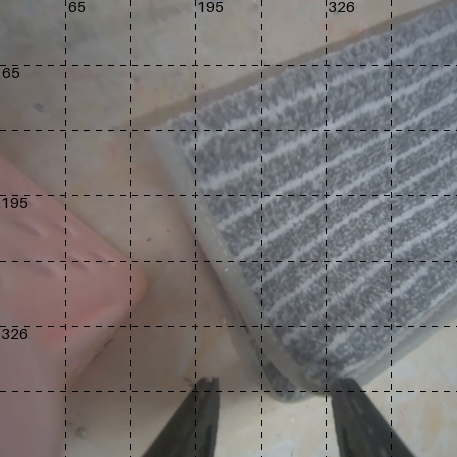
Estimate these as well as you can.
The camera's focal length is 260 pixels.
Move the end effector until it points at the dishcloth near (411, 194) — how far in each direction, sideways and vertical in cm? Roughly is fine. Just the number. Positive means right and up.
[+6, +5]
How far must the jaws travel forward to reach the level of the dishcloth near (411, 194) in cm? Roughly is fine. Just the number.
5
